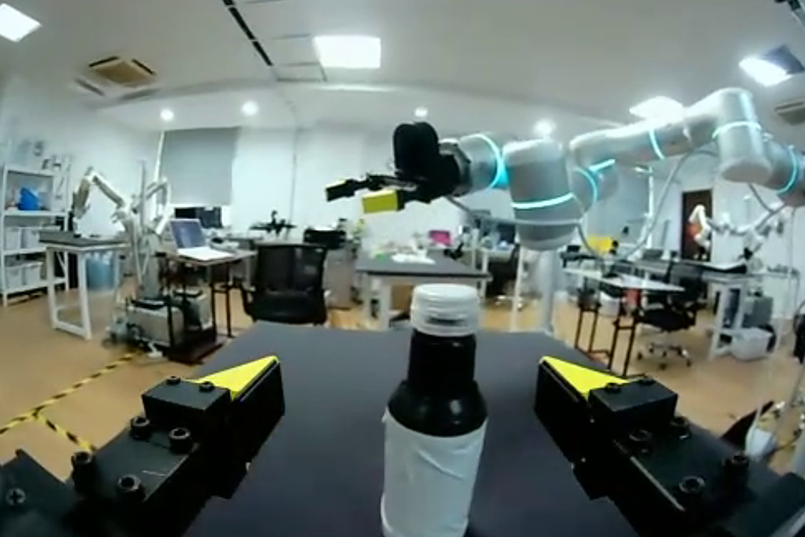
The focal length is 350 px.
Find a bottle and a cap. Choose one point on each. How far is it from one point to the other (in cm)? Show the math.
Bottle: at (436, 411), depth ≈ 17.2 cm
Cap: at (444, 309), depth ≈ 18.1 cm
Gap across the image ≈ 5.7 cm
Depth gap = 18.1 − 17.2 = 0.9 cm
Straight-line distance = √(gap across the image² + depth gap²) = √(5.7² + 0.9²) = 5.8 cm
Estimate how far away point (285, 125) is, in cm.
328.1
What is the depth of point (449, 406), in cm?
17.3
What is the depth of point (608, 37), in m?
1.718
